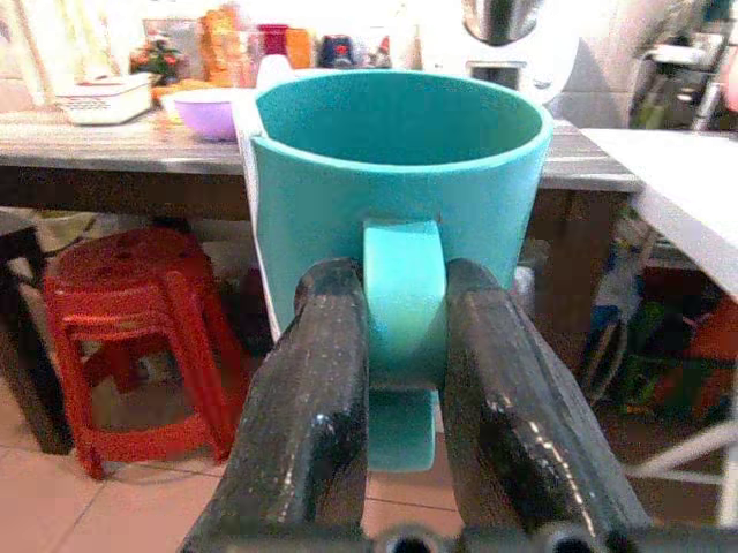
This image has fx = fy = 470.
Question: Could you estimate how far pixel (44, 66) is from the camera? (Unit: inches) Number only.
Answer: 49.1

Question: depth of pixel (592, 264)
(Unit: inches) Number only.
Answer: 24.8

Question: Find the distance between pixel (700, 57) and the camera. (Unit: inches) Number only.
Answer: 33.1

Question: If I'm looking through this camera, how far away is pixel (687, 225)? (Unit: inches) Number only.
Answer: 18.5

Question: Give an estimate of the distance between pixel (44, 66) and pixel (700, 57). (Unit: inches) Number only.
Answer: 60.2

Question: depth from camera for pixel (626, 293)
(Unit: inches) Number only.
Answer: 34.6

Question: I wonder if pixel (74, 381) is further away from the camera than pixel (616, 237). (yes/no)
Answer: yes

